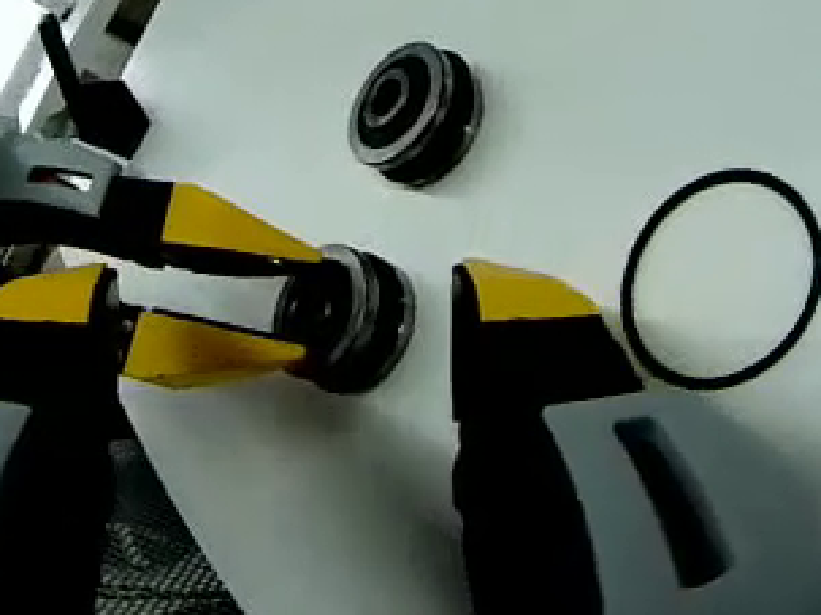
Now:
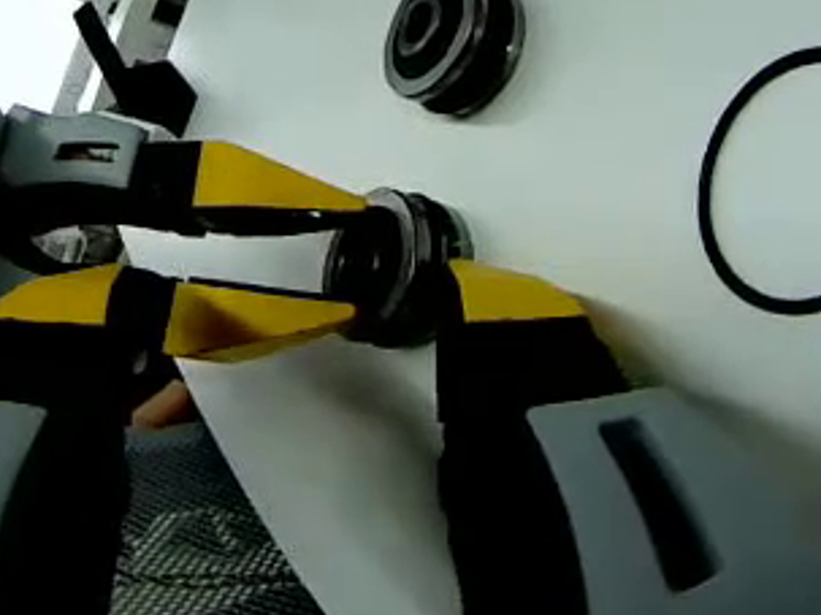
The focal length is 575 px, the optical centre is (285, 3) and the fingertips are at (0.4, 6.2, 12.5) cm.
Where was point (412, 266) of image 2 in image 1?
[360, 317]
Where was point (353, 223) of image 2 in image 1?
[307, 272]
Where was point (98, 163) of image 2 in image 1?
[70, 190]
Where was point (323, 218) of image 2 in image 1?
[281, 265]
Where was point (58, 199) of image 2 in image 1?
[26, 217]
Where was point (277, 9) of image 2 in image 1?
[242, 52]
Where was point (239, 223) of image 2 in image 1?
[200, 261]
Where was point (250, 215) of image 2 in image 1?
[212, 255]
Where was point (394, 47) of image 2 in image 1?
[359, 116]
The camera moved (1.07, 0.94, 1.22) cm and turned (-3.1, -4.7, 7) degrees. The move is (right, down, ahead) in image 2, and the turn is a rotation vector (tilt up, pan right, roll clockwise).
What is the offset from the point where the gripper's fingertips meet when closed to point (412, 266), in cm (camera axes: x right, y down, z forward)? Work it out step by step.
In image 1: (360, 317)
Lens distortion: too large to triangulate
Estimated depth ≈ 11.7 cm
Right of the camera ≈ 2.8 cm
Down from the camera ≈ 5.9 cm
From the fingertips = (right, down, depth) − fingertips = (2.8, 5.9, 11.7) − (0.4, 6.2, 12.5) = (2.4, -0.3, -0.8) cm
Between the fingers? maybe
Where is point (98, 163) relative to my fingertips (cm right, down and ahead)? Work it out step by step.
In image 1: (70, 190)
Lens distortion: too large to triangulate
Estimated depth ≈ 16.4 cm
Right of the camera ≈ -5.7 cm
Down from the camera ≈ 4.9 cm
From the fingertips = (right, down, depth) − fingertips = (-5.7, 4.9, 16.4) − (0.4, 6.2, 12.5) = (-6.1, -1.3, 3.9) cm
Between the fingers? no
